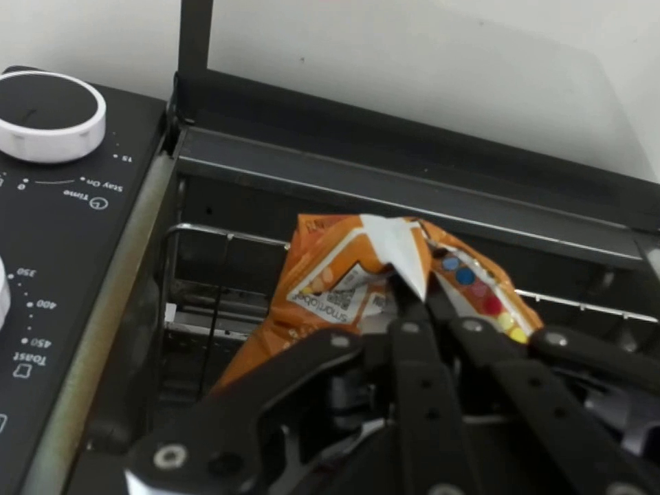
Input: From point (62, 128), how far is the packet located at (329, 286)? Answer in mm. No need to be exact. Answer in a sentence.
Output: Going straight from point (62, 128) to the packet located at (329, 286) covers 118 millimeters.
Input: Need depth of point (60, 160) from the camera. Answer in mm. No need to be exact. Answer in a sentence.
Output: Looking through the camera, point (60, 160) is about 190 millimeters away.
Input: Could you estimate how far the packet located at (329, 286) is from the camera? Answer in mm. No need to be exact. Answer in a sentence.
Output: The packet located at (329, 286) is at a depth of 161 millimeters.
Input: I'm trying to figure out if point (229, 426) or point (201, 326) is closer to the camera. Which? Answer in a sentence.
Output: Depth-wise, of point (229, 426) and point (201, 326), the nearer is point (229, 426).
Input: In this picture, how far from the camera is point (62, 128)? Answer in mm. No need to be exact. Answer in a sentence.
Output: From where the picture was taken, point (62, 128) is about 188 millimeters away.
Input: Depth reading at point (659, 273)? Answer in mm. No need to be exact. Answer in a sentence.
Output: In this image, the depth of point (659, 273) is roughly 269 millimeters.
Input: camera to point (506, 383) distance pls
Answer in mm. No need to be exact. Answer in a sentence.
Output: Seen from the camera, point (506, 383) lies at a depth of 98 millimeters.
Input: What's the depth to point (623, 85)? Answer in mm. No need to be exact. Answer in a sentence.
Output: Point (623, 85) lies at roughly 225 millimeters from the camera.
